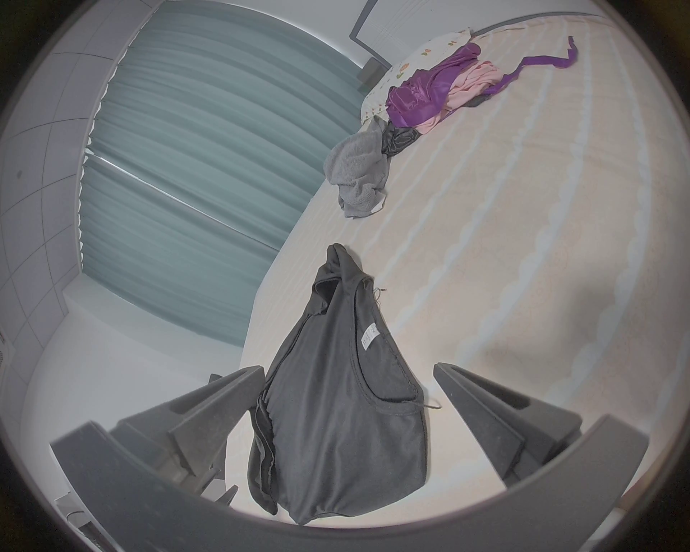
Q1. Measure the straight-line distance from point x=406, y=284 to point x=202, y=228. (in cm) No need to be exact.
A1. ~181 centimeters

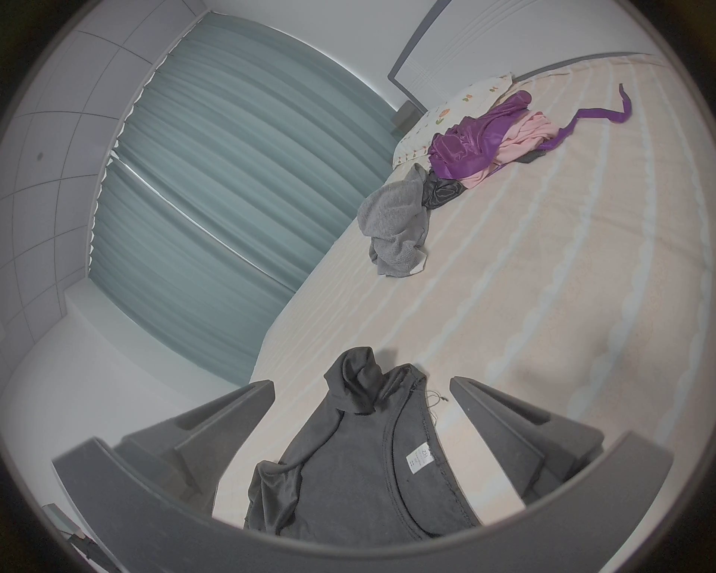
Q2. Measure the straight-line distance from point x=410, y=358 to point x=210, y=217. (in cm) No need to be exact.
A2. ~175 centimeters

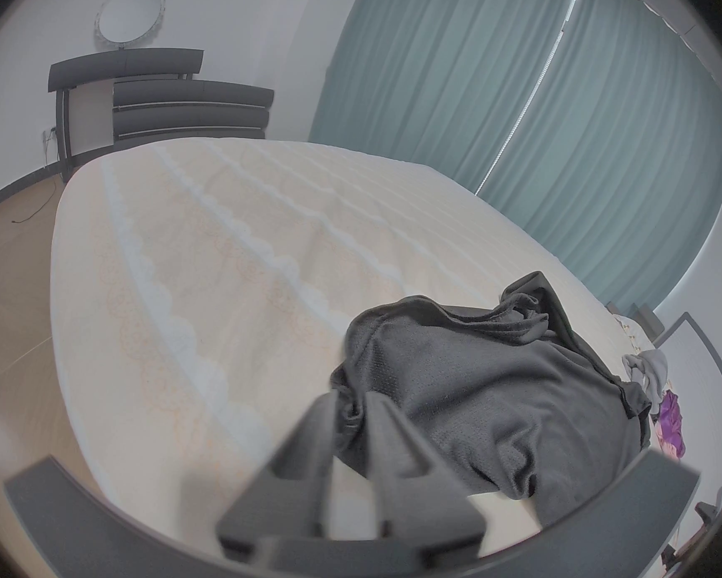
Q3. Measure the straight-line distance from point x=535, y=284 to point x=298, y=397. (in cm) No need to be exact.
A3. ~25 centimeters

